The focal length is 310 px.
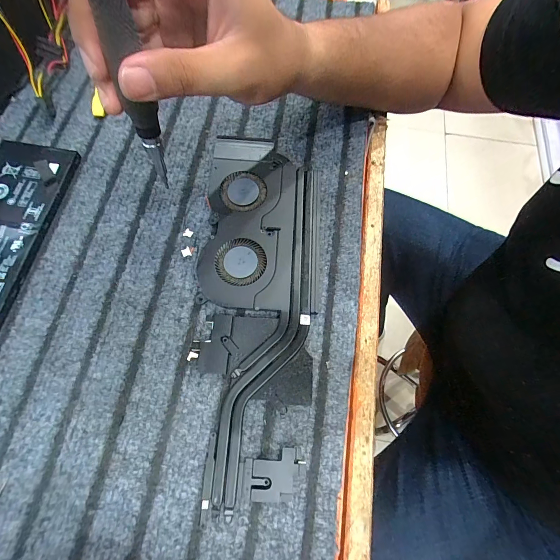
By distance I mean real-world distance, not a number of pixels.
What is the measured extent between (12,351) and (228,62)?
0.837 ft

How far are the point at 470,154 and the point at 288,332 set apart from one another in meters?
1.52

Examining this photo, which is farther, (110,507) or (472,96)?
(472,96)

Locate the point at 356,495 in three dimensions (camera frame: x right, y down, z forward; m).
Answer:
(0.053, 0.148, 0.214)

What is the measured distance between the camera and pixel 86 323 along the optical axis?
24.4cm

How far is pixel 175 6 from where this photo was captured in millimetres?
173

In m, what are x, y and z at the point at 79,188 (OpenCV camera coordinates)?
(-0.185, -0.084, 0.285)

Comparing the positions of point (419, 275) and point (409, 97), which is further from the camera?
point (419, 275)

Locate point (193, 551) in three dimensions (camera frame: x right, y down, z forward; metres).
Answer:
(-0.055, 0.173, 0.197)

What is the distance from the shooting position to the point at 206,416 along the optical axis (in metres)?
0.22

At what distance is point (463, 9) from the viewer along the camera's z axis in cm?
30.2

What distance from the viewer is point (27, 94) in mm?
320

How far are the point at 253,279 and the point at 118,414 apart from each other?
0.14 meters

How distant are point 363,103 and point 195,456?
13.33 inches

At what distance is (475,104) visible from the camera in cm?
33.0

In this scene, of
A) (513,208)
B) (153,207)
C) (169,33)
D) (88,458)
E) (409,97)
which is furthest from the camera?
(513,208)

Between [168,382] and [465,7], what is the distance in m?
0.44

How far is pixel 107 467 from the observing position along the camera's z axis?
212mm

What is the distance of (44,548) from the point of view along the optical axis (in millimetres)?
195

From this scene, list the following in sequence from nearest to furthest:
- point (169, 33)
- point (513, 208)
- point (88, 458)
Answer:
1. point (169, 33)
2. point (88, 458)
3. point (513, 208)

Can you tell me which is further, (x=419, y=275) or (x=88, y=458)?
(x=419, y=275)

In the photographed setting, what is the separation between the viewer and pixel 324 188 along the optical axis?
0.30 m

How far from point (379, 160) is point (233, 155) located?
0.15 m
